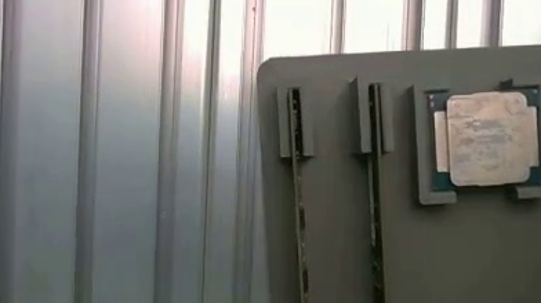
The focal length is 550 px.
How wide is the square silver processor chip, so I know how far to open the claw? 0.044m.
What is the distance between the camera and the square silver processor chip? 0.254m.
